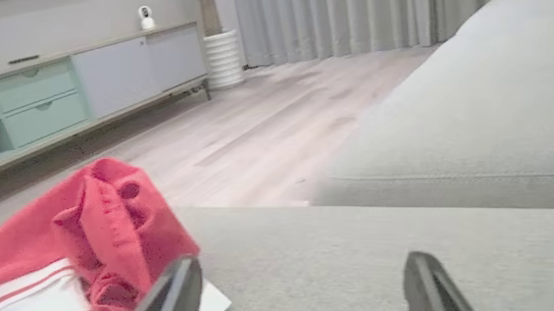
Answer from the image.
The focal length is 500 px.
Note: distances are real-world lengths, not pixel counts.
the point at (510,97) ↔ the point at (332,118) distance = 1.58 metres
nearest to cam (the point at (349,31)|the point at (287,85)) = The point at (287,85)
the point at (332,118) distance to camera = 2.29 metres
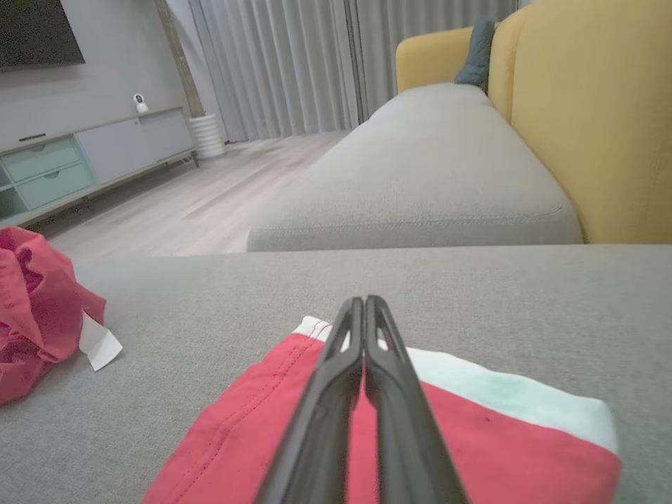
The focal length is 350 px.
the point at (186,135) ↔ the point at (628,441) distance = 3.35 metres
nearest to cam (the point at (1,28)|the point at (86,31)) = The point at (1,28)
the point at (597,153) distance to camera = 0.47 metres
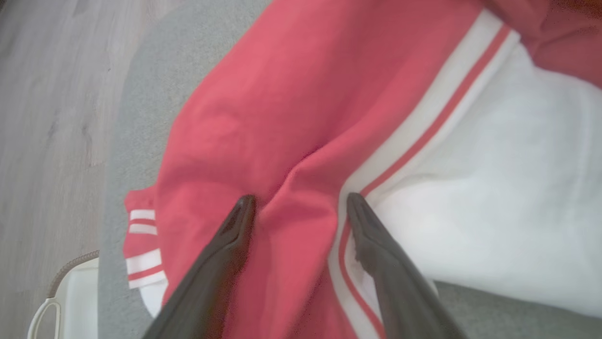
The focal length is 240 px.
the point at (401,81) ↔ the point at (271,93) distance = 0.05 metres
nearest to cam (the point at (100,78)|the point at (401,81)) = The point at (401,81)
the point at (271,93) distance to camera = 0.08 metres
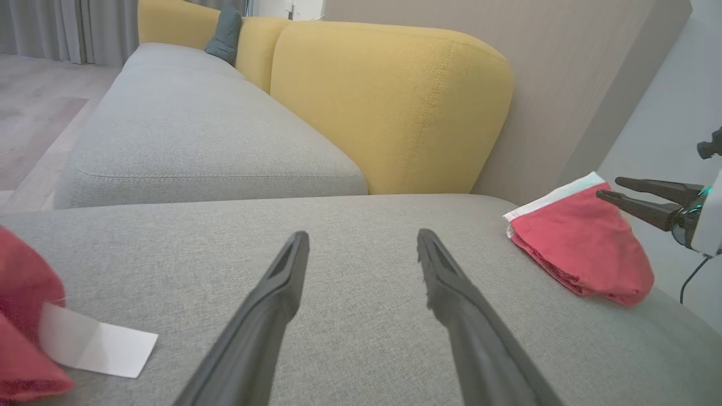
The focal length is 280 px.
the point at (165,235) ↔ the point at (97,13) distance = 3.54 metres
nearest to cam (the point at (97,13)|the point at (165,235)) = The point at (165,235)
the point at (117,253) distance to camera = 0.22 metres
